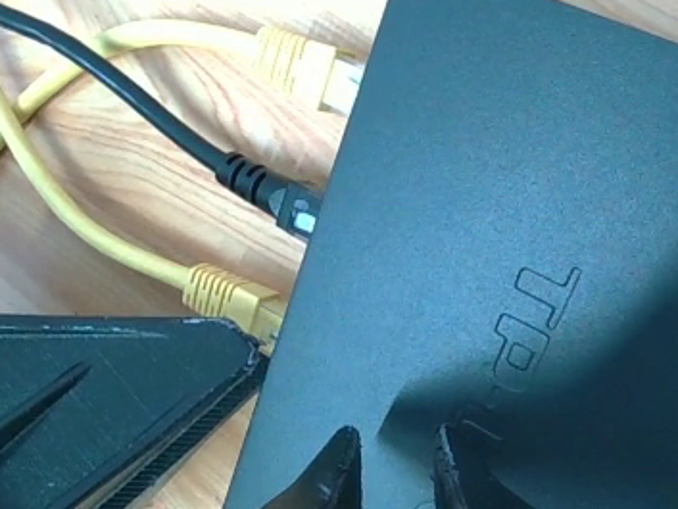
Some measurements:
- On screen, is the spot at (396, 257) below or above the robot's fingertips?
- above
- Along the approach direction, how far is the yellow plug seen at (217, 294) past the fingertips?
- 46 millimeters
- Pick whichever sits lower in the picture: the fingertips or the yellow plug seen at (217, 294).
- the fingertips
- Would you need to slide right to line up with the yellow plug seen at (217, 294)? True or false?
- false
